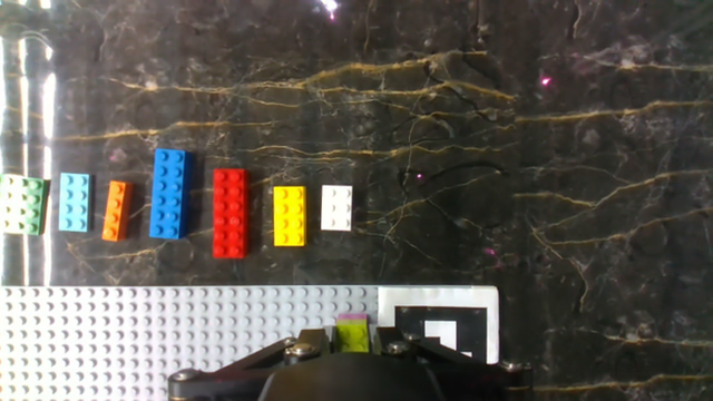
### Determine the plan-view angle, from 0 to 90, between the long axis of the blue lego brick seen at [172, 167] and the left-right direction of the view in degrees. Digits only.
84

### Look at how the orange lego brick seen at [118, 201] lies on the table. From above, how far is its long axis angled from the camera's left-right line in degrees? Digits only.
81

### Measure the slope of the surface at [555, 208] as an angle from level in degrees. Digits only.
0

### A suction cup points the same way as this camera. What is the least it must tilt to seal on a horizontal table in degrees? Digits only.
3

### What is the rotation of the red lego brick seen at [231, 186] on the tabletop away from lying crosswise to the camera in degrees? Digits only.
89

